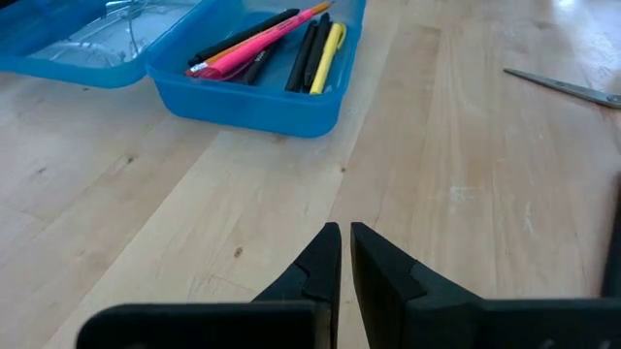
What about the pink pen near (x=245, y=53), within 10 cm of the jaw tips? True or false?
False.
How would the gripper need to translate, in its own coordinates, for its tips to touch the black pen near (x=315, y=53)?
To touch the black pen near (x=315, y=53), the robot must shift its gripper 0.8 cm to the left, 6.4 cm up and 19.4 cm forward.
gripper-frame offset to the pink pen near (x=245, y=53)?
The hand-frame displacement from the fingertips to the pink pen near (x=245, y=53) is 6.6 cm to the left, 6.3 cm up and 17.8 cm forward.
